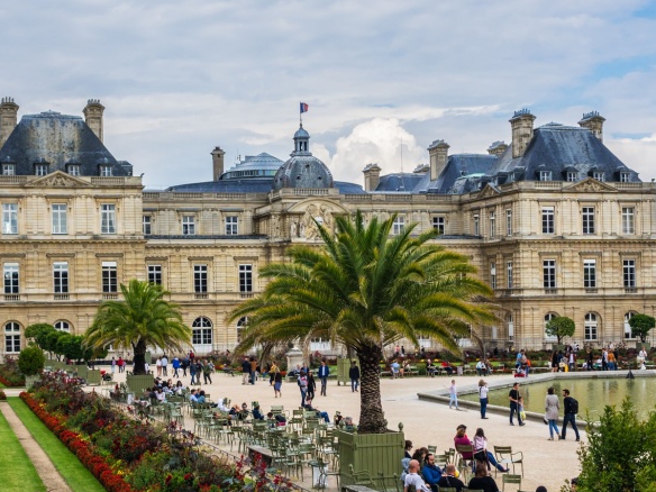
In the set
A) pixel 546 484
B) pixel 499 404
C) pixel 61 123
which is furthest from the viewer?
pixel 61 123

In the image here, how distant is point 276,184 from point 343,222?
49128mm

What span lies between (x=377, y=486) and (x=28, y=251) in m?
49.9

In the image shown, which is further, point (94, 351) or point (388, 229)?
point (94, 351)

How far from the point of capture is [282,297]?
29883 millimetres

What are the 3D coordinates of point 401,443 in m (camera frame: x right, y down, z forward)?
(1.59, 4.26, 25.15)

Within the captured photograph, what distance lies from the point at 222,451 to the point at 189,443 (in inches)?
226

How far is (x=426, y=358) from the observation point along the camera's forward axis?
230 ft

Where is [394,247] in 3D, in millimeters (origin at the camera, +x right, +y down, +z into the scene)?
(1629, 41, 28355)

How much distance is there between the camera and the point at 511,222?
255 feet

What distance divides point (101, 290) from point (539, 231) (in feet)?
94.4

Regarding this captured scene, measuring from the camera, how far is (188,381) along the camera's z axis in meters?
57.8

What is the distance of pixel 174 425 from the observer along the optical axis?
27710mm

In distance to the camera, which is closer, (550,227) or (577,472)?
(577,472)

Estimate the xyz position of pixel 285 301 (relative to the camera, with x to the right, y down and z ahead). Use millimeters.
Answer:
(-1095, 1445, 30212)

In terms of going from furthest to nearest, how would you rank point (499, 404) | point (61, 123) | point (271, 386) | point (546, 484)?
point (61, 123)
point (271, 386)
point (499, 404)
point (546, 484)

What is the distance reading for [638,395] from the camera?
46.8 m

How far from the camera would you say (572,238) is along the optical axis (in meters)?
77.7

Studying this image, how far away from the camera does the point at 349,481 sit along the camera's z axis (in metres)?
24.2

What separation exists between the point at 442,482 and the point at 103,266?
52635 mm

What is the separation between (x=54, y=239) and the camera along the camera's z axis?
70.0 m

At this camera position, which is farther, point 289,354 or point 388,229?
point 289,354

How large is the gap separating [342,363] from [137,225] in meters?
20.2
